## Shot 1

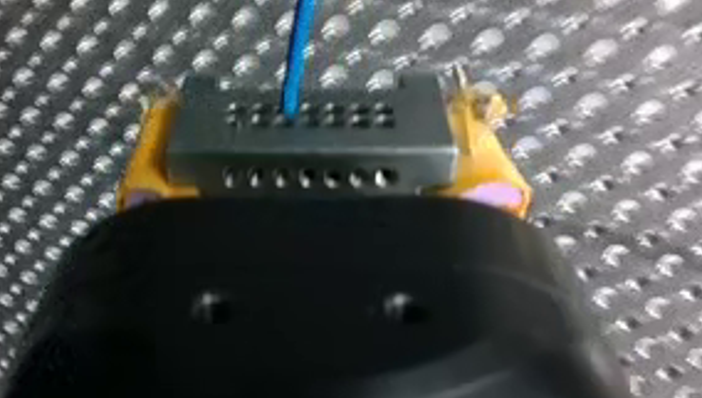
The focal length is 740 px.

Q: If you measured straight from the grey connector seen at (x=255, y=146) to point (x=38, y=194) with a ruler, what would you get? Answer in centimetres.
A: ~30.5 centimetres
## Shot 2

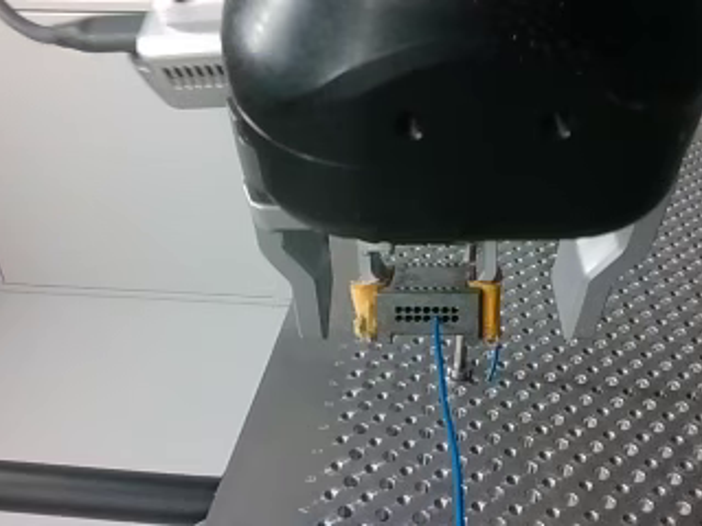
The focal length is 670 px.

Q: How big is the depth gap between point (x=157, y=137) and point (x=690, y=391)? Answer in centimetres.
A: ~108.2 centimetres
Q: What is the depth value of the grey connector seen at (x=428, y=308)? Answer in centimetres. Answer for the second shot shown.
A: ~28.6 centimetres
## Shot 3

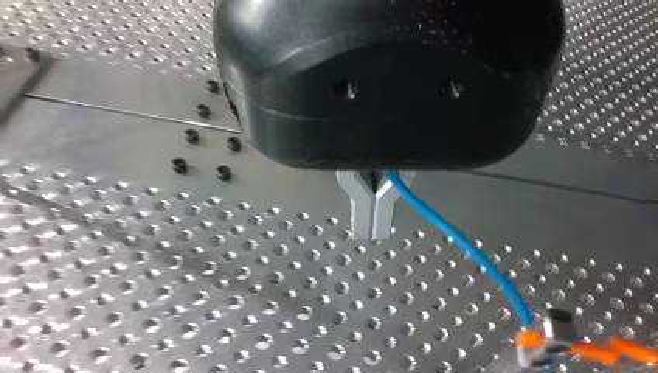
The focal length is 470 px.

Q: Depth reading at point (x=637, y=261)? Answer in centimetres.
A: ~33.1 centimetres
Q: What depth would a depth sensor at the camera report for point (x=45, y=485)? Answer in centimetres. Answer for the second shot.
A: ~41.6 centimetres
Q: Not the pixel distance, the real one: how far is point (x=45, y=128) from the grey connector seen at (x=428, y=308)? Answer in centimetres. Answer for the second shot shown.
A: ~146.8 centimetres
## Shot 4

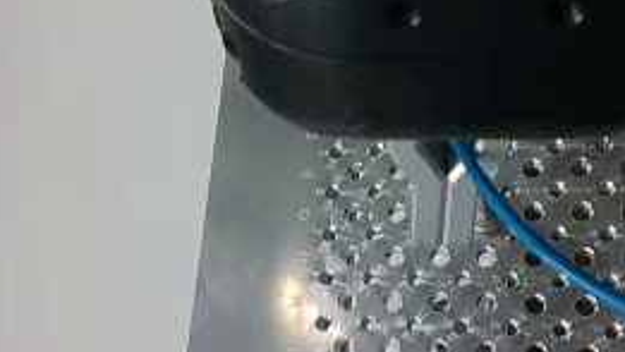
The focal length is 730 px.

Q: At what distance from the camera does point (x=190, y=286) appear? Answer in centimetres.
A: ~34.0 centimetres
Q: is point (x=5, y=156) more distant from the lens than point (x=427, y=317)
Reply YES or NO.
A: YES
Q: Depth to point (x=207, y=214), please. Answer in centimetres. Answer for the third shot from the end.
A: ~160.8 centimetres
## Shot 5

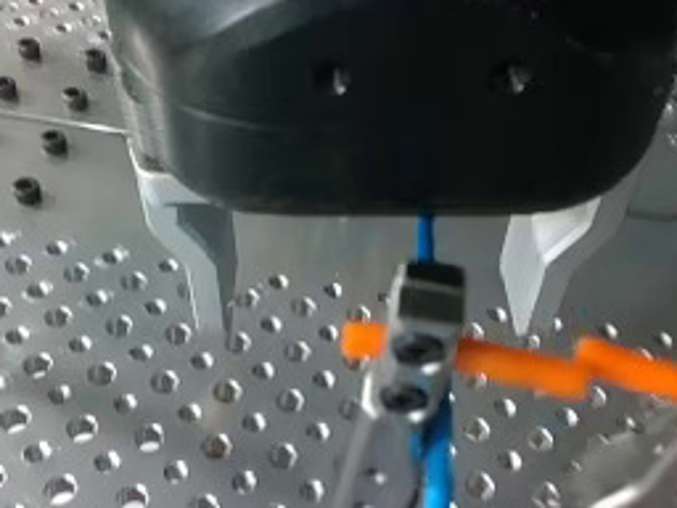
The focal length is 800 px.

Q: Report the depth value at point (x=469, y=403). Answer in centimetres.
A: ~26.2 centimetres
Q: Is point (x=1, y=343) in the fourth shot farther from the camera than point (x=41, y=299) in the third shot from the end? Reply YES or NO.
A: YES
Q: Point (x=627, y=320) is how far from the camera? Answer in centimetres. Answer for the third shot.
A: ~29.8 centimetres
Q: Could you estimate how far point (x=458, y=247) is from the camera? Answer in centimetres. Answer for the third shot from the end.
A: ~31.7 centimetres
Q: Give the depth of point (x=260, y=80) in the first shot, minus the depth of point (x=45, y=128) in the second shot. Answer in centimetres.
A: -120.9 centimetres
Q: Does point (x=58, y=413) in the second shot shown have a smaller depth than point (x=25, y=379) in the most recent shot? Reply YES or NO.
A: NO
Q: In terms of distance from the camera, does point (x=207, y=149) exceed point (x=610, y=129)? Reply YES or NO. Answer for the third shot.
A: NO
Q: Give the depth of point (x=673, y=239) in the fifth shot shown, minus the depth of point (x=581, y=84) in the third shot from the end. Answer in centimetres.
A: -13.4 centimetres
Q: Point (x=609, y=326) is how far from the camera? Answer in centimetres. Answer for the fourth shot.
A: ~28.3 centimetres
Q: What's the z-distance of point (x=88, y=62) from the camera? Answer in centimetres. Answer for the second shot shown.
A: ~142.9 centimetres
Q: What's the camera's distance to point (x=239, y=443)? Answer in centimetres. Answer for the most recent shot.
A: ~24.1 centimetres
